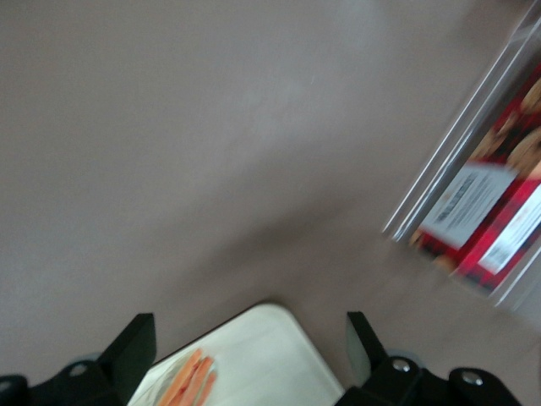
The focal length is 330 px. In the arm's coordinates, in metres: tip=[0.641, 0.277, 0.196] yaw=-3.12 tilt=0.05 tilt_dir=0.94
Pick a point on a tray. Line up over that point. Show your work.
Tray: pixel (271, 363)
Spot straight below the gripper: (271, 221)
Error right in the image ≈ -0.003 m
Error up in the image ≈ -0.171 m
Image right, in the arm's axes = (cos(yaw), sin(yaw)) = (cos(-3.12), sin(-3.12)) = (-1.000, -0.022)
Image up, in the arm's axes = (-sin(yaw), cos(yaw)) = (0.022, -1.000)
Move = error right × image right + error up × image up = -0.003 × (-1.000, -0.022) + (-0.171) × (0.022, -1.000) = (-0.001, 0.171) m
Target = tip + move = (0.641, 0.277) + (-0.001, 0.171) = (0.640, 0.448) m
Distance to move = √((-0.001)² + 0.171²) = 0.171 m
Lined up to begin with (within 0.02 m)? 0.171 ≥ 0.02, so no
